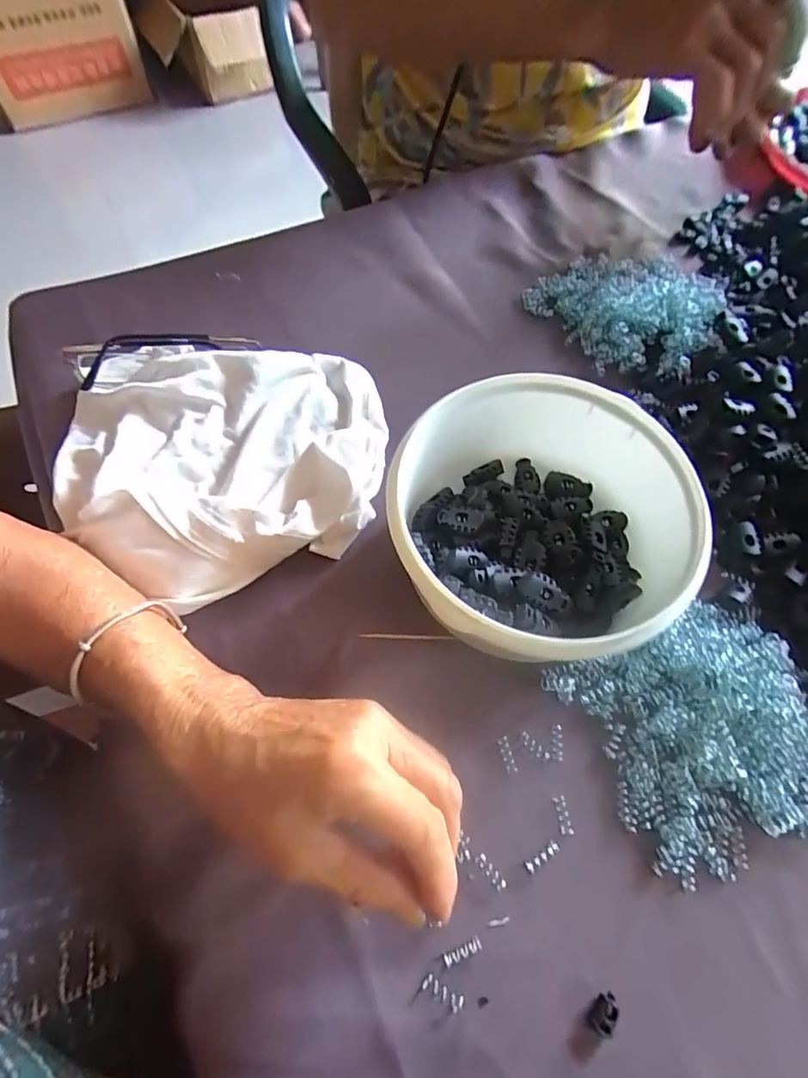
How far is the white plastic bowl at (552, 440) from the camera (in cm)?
28.8
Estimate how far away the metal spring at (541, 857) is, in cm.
25.0
